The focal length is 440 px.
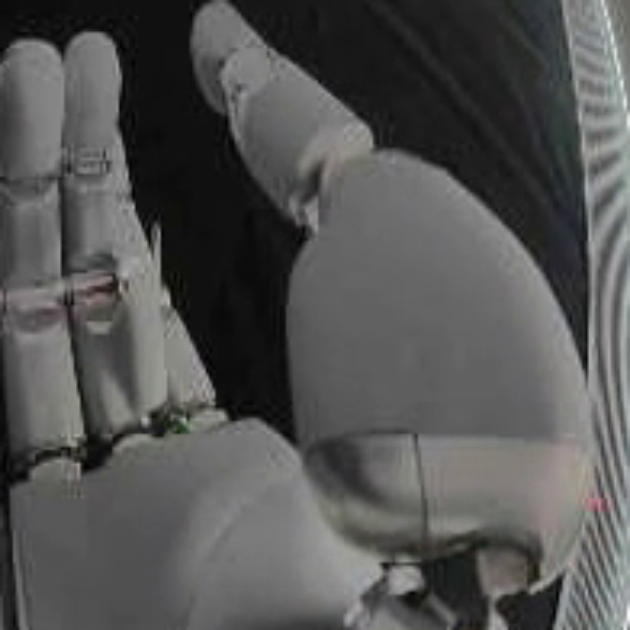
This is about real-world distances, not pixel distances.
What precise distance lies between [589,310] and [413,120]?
97.5cm

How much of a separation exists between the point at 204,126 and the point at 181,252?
168mm

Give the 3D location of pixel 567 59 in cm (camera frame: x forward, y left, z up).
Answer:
(165.7, -118.1, 82.8)

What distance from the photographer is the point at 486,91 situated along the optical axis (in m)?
1.173

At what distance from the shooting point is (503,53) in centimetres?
126.6

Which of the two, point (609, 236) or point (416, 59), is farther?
point (609, 236)

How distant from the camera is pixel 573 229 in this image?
4.853ft

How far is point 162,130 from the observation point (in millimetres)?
594

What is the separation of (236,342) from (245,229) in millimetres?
145

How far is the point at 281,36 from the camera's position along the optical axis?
73.2 centimetres

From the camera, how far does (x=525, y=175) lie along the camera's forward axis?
1273mm

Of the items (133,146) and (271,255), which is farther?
(271,255)

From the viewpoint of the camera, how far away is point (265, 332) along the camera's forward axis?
0.702 m

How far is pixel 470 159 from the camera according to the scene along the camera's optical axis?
1086mm

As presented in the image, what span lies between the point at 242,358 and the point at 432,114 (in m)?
0.676

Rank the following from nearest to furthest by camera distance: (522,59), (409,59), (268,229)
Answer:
(268,229) → (409,59) → (522,59)

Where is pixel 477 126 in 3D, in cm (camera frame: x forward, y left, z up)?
(112.0, -46.2, 39.0)

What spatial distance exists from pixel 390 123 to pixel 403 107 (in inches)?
2.51

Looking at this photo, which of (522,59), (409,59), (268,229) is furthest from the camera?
(522,59)

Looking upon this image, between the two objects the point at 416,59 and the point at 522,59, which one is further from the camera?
the point at 522,59

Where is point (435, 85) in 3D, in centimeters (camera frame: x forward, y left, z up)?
(101.5, -31.9, 44.5)

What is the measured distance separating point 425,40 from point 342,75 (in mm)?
341

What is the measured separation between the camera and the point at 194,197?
0.629 m
